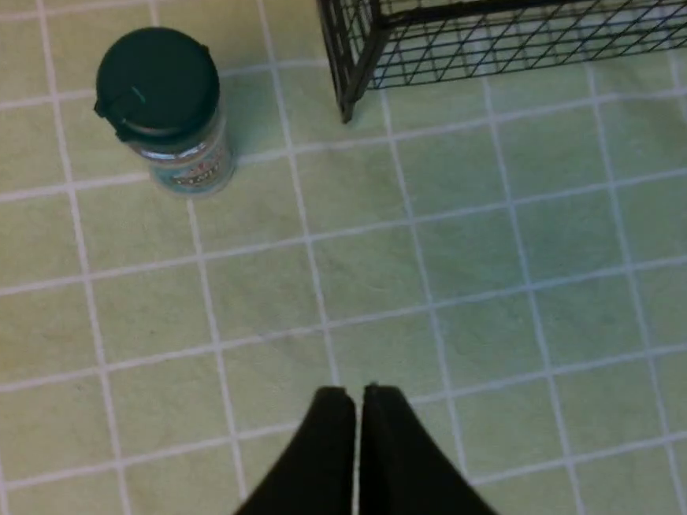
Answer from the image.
Now find how far the shaker located at 172,115 is from point 392,373.
1. 6.0 inches
2. 4.2 inches
Answer: 1.
Estimate the camera's range to point 324,464.
1. 3.5 inches
2. 2.2 inches
3. 1.5 inches
4. 0.9 inches
Answer: 1.
What's the distance to the shaker located at 172,115 from the camera position?
1. 4.7 inches
2. 8.3 inches
3. 2.7 inches
Answer: 2.
